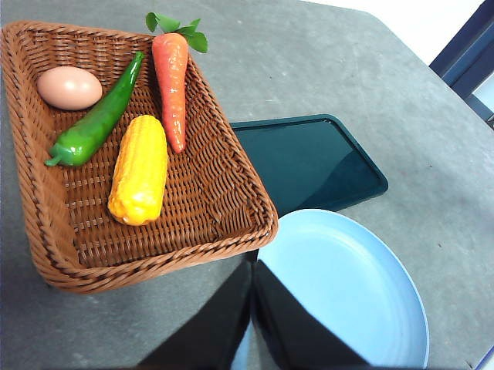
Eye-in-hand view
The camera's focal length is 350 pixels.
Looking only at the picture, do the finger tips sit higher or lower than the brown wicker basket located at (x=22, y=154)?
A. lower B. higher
A.
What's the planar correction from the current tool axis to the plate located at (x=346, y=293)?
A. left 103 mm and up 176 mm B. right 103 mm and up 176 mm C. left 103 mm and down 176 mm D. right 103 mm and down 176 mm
D.
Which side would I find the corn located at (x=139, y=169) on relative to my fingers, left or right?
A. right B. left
B.
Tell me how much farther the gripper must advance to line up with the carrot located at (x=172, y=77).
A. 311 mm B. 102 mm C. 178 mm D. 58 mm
A.
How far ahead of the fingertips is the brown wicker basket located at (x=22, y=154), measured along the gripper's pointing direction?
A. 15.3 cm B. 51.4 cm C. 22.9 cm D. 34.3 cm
A.
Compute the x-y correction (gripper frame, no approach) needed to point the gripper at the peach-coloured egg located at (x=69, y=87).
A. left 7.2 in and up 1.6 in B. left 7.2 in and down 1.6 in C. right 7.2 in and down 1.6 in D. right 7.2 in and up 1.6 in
A.
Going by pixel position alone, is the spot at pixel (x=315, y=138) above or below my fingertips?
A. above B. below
A.
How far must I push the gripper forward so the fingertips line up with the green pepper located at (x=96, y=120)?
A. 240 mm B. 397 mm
A.
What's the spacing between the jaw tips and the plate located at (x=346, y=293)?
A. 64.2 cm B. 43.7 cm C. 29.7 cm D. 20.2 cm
C.
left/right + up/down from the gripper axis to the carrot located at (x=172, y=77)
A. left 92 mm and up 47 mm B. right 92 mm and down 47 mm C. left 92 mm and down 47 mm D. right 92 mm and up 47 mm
A.
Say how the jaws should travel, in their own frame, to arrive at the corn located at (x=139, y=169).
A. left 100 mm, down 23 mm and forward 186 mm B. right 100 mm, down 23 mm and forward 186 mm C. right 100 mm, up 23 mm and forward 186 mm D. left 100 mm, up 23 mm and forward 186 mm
A.
